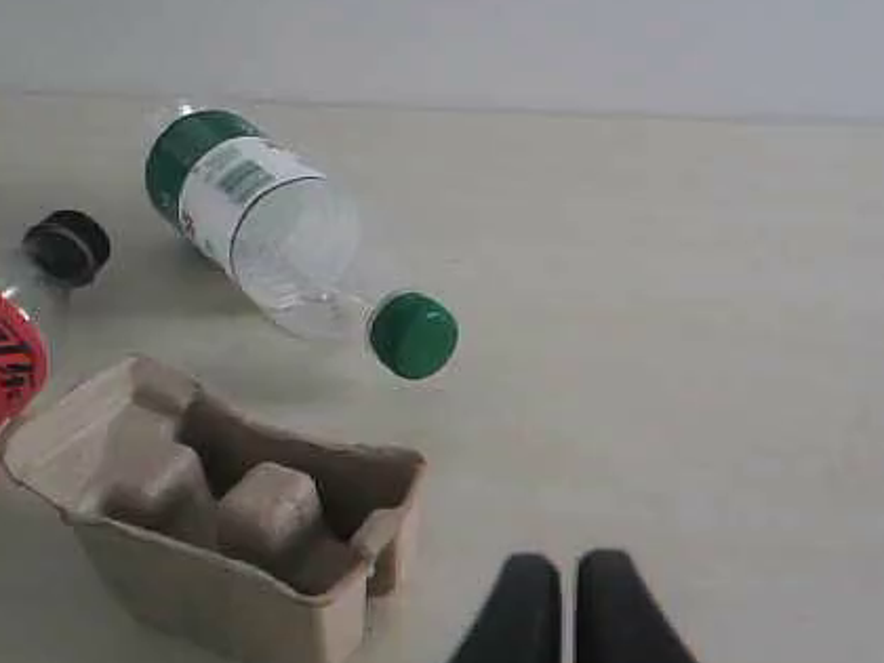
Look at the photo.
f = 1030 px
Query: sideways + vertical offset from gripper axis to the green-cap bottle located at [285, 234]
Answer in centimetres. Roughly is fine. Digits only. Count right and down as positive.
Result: -12, 4
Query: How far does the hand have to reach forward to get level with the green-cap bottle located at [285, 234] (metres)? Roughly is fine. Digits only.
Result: 0.34
